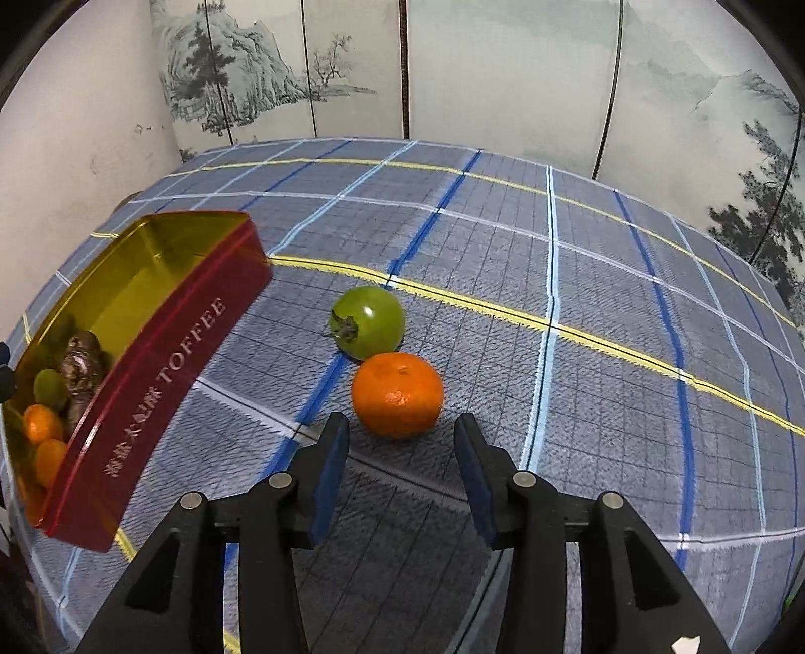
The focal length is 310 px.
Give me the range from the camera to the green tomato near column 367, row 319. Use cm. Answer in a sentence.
The distance from the camera to the green tomato near column 367, row 319 comes out to 13.7 cm.

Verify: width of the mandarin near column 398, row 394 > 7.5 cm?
nope

